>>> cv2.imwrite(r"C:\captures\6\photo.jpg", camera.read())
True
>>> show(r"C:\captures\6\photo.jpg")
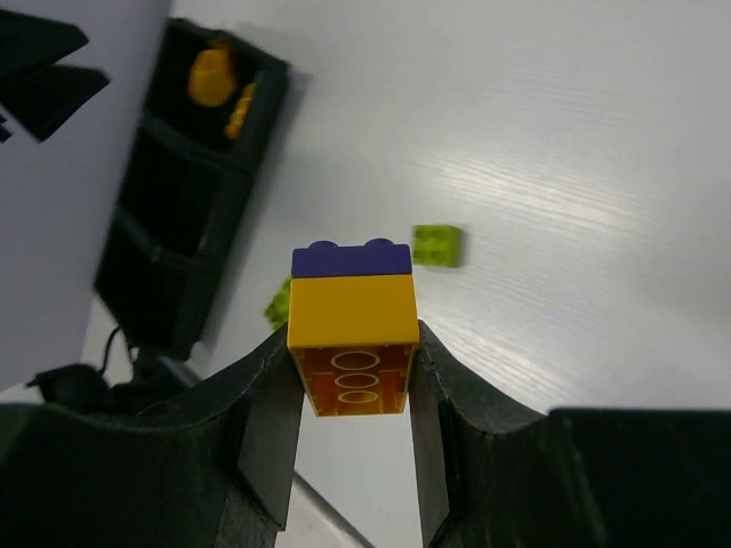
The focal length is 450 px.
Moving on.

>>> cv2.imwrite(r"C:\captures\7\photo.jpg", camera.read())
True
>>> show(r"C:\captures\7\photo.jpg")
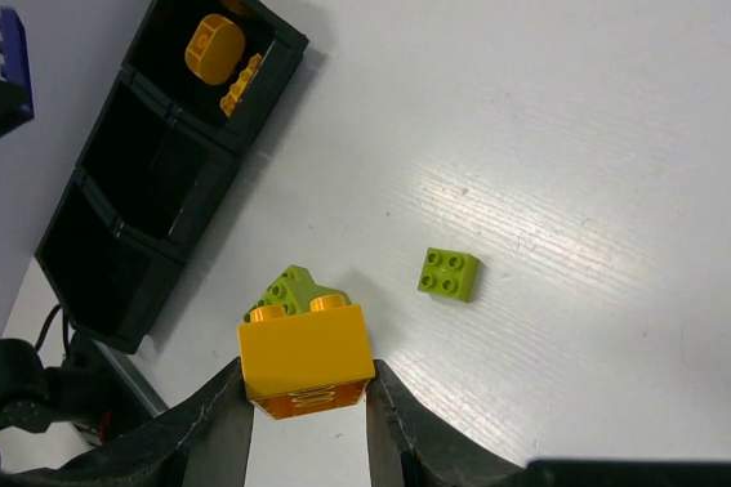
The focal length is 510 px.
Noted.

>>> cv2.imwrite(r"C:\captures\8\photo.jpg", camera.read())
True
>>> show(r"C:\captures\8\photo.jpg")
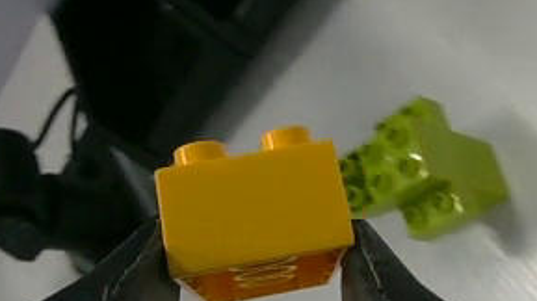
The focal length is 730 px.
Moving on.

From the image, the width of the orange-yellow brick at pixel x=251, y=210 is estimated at 3 centimeters.
